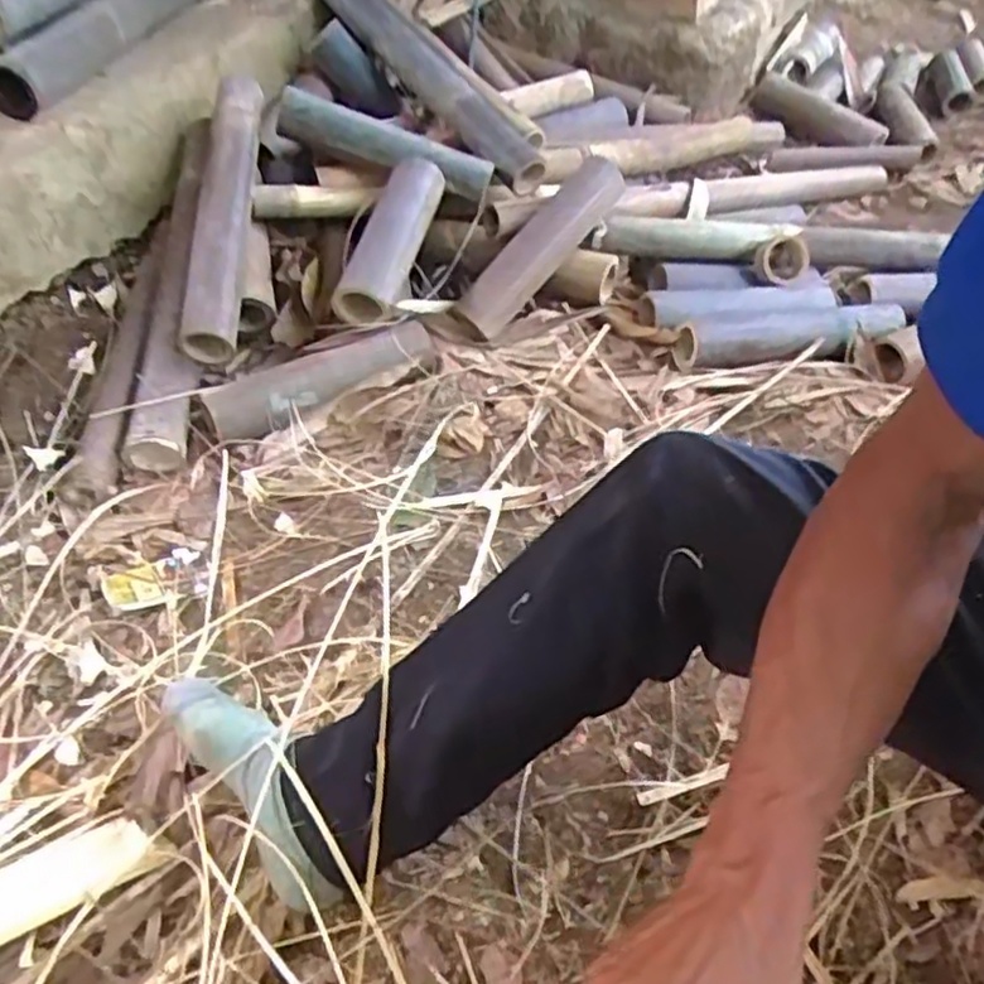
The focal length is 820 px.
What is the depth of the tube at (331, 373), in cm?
112.5
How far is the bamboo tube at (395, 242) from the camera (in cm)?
122.0
